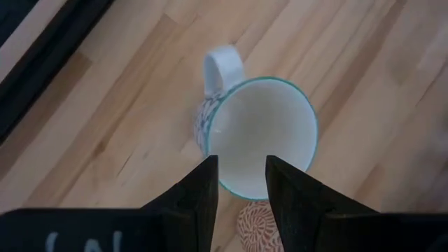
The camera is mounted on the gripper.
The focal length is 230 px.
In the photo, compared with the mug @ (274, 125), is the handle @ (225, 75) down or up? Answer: Up.
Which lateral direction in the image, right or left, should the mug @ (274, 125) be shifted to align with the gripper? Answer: Left.
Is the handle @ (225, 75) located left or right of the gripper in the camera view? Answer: Left.
